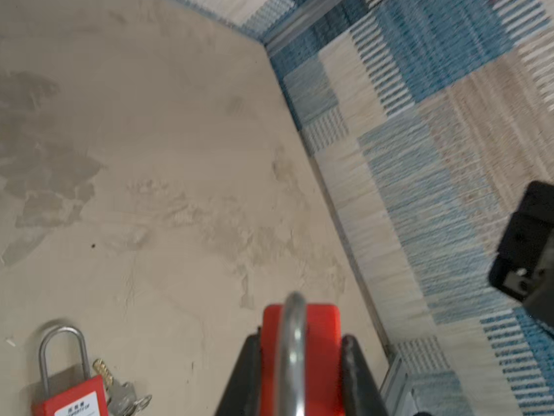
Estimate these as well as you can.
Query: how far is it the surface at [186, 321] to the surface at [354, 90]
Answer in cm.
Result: 55.5 centimetres
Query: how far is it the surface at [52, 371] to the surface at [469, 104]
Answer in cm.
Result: 67.7 centimetres
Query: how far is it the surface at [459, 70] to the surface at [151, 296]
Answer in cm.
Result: 61.5 centimetres
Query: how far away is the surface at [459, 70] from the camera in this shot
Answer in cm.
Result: 57.8 centimetres
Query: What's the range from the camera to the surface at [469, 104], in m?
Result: 0.578 metres
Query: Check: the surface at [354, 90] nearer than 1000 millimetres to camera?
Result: yes
